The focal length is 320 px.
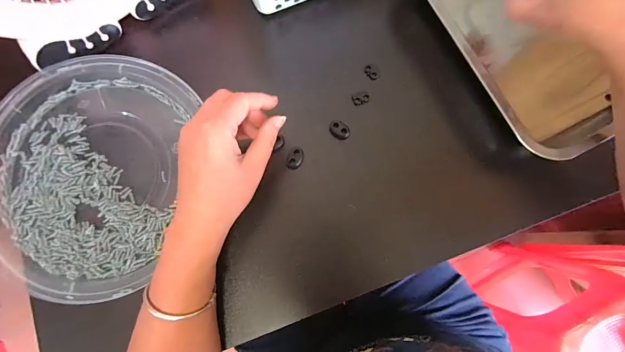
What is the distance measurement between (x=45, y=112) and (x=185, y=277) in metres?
0.251

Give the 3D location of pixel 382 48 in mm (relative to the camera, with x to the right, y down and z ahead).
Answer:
(91, -166, 418)

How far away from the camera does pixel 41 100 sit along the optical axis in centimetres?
34.2

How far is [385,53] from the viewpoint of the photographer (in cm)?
41.9

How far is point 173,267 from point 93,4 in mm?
292

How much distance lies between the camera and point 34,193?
0.324 metres

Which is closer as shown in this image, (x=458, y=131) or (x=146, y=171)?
(x=146, y=171)

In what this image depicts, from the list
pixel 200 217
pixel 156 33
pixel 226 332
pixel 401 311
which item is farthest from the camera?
pixel 401 311

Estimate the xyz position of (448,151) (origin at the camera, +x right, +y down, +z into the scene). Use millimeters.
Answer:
(183, -34, 432)

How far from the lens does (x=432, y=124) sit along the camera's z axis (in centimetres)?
43.3

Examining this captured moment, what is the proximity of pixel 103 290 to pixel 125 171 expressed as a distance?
0.115m

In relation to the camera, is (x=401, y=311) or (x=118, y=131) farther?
(x=401, y=311)

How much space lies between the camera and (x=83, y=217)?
320mm

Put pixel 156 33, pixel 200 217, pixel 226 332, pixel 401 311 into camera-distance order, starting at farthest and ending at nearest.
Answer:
pixel 401 311, pixel 156 33, pixel 226 332, pixel 200 217

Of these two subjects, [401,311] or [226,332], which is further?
[401,311]

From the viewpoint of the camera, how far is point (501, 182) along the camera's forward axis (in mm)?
407

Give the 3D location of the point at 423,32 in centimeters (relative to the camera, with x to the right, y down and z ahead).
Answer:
(13.6, -17.6, 39.4)

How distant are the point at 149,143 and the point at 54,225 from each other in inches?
4.73

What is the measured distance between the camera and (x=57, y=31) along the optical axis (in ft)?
1.107

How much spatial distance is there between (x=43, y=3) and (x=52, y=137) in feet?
0.431

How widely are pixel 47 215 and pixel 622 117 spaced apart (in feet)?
1.742

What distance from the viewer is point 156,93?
345mm

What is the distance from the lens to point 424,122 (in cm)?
43.7
